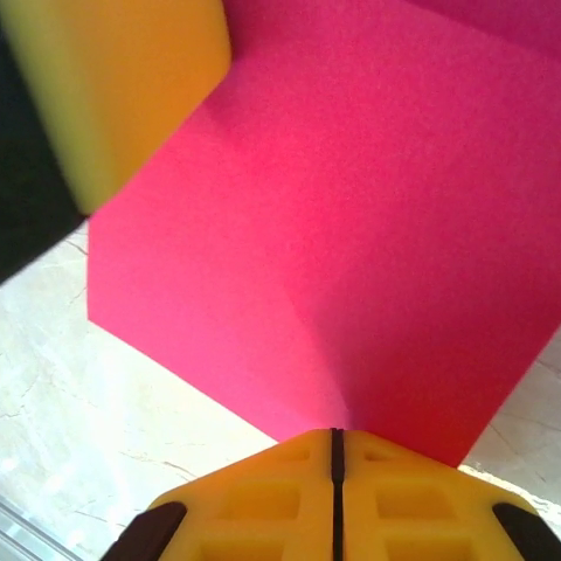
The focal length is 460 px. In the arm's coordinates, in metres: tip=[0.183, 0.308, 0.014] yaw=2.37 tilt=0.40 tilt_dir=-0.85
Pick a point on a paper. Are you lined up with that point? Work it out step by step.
Paper: pixel (374, 234)
Where the gripper would land: (350, 435)
Error right in the picture ≈ 0.004 m
Error up in the picture ≈ 0.046 m
Picture right, in the arm's axes = (cos(yaw), sin(yaw)) = (cos(2.37), sin(2.37)) = (-0.717, 0.697)
Picture up, in the arm's axes = (-sin(yaw), cos(yaw)) = (-0.697, -0.717)
Move = error right · picture right + error up · picture up = 0.004 · (-0.717, 0.697) + 0.046 · (-0.697, -0.717) = (-0.035, -0.030) m
Target = tip + move = (0.183, 0.308) + (-0.035, -0.030) = (0.148, 0.278) m
Length of the move = √((-0.035)² + (-0.030)²) = 0.046 m
Lined up (within 0.02 m)? 0.046 ≥ 0.02, so no
